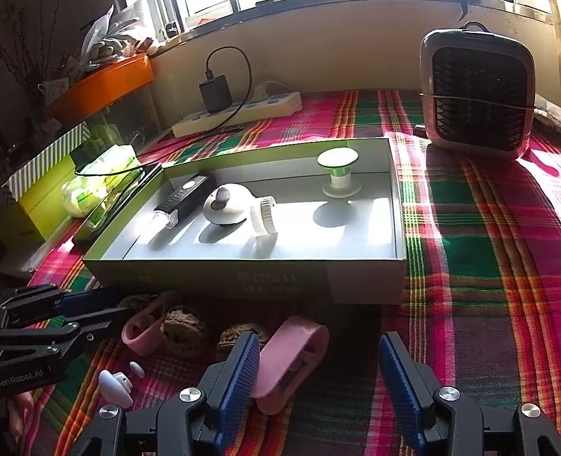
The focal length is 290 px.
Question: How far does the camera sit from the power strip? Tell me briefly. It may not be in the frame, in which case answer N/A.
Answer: Roughly 475 mm from the viewpoint.

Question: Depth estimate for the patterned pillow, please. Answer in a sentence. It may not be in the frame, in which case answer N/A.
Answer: N/A

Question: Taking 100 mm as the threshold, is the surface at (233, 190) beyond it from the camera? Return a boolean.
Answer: True

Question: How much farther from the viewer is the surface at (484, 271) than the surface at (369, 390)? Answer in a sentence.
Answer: My estimate is 30 mm.

